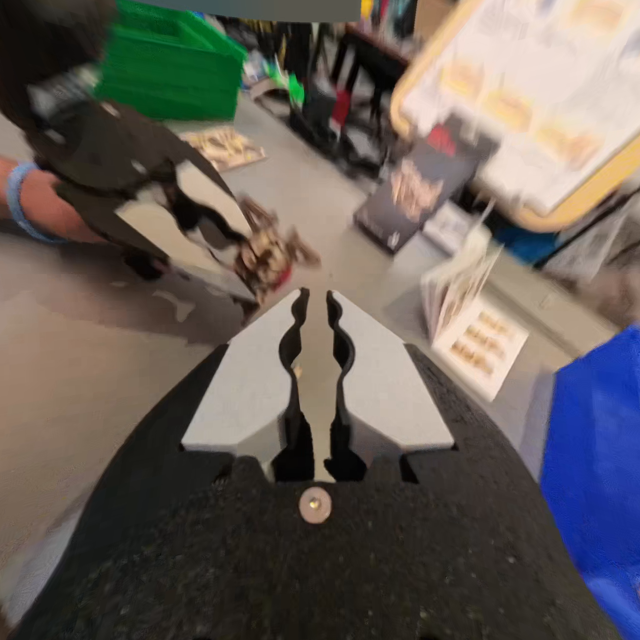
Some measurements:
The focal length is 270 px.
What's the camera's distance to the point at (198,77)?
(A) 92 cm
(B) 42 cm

B

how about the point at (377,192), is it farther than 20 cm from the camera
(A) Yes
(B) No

A

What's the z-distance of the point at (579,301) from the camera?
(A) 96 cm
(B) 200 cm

B

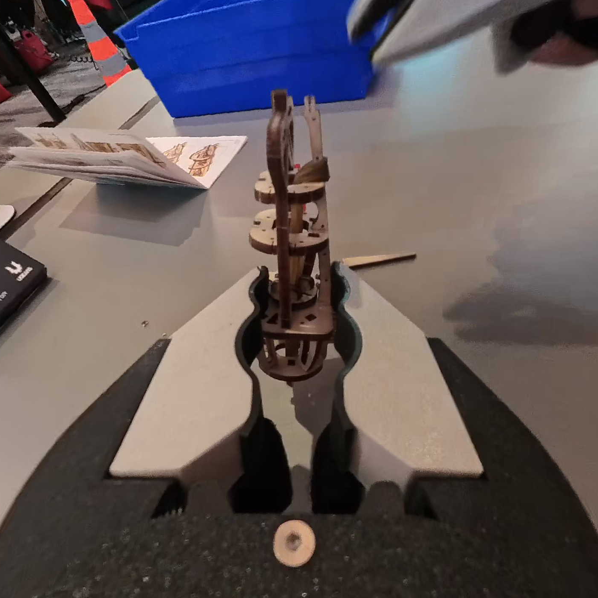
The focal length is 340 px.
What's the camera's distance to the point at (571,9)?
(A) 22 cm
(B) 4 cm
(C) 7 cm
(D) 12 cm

D

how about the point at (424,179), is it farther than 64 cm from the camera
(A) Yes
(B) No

B

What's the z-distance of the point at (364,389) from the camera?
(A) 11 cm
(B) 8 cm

B

